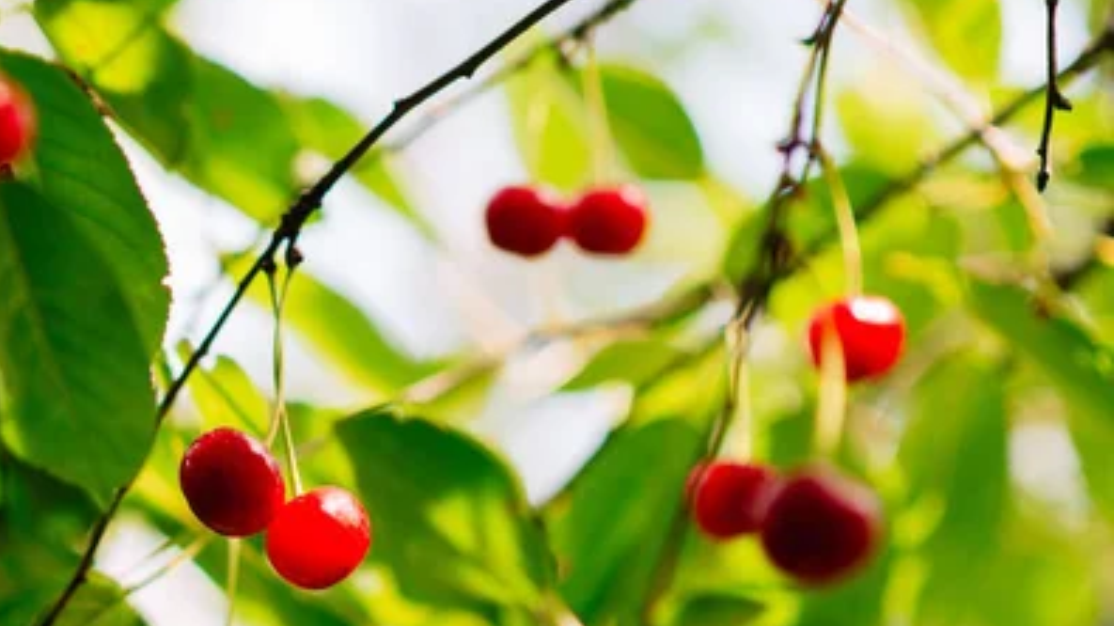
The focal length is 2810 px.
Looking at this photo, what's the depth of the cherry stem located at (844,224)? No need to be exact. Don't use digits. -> five hundred thirty-three millimetres
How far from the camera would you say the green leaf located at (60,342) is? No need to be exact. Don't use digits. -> four hundred seventy-two millimetres
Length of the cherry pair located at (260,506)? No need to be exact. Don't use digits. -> thirty-five millimetres
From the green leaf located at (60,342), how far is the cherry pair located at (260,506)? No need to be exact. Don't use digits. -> forty-four millimetres
